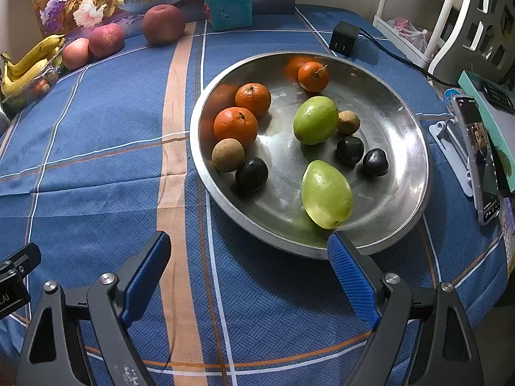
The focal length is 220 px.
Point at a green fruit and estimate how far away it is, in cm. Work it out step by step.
Location: (327, 192)
Edge pixels: (304, 208), (345, 178)
Size in the image = sqrt((345 - 304)^2 + (208 - 178)^2) = 51 px
Physical size ≈ 3.7 cm
Distance = focal length * physical size / size in the image = 220 * 3.7 / 51 = 16.0 cm
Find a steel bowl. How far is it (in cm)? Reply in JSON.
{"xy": [390, 203], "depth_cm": 16.8}
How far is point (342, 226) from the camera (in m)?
0.16
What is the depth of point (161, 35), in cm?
29.0
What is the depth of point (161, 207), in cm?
17.8
